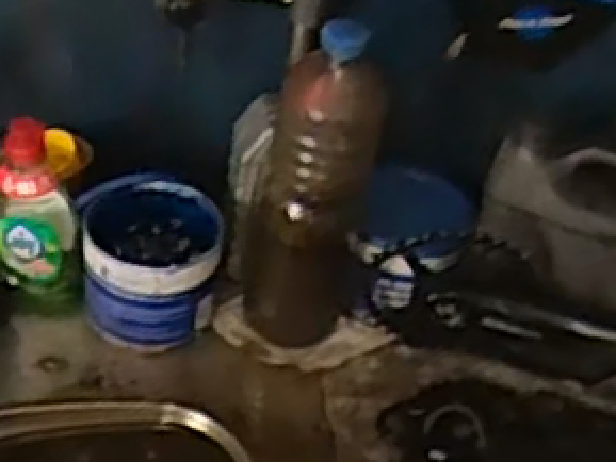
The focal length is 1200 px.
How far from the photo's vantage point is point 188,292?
0.880 metres

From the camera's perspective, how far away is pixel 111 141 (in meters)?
0.972

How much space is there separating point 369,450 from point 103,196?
0.272 meters

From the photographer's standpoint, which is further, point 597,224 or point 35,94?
point 35,94

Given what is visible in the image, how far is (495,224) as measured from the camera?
0.898m

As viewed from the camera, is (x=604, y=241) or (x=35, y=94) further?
(x=35, y=94)

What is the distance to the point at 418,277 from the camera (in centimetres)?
91.6

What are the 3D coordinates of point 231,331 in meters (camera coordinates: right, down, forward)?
(-0.060, 0.078, 0.930)

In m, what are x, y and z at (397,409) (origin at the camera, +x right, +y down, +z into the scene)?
(0.065, 0.130, 0.876)

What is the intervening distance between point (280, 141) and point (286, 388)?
0.664 ft

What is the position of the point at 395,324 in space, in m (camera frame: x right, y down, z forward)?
(0.068, 0.074, 0.946)

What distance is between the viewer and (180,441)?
31.99 inches

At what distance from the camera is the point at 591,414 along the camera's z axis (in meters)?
0.895

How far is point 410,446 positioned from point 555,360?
0.146 meters

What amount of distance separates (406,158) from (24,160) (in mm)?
307

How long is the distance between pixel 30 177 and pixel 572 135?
42.5 cm

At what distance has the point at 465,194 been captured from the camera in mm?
969

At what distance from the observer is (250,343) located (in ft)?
3.048

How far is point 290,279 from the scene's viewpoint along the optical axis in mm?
884

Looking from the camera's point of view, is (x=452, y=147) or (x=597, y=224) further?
(x=452, y=147)

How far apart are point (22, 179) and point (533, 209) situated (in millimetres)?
372
